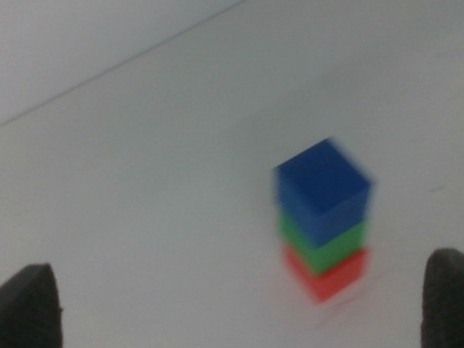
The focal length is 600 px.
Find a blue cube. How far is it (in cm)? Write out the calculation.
Position in the image: (322, 185)
Edges: (293, 156), (352, 226)
Apparent size = √((352 - 293)² + (226 - 156)²) = 92 px
Physical size ≈ 6.7 cm
Depth = focal length × physical size / apparent size = 600 × 6.7 / 92 = 43.7 cm
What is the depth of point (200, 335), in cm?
51.8
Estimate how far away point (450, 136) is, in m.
0.615
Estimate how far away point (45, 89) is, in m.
0.671
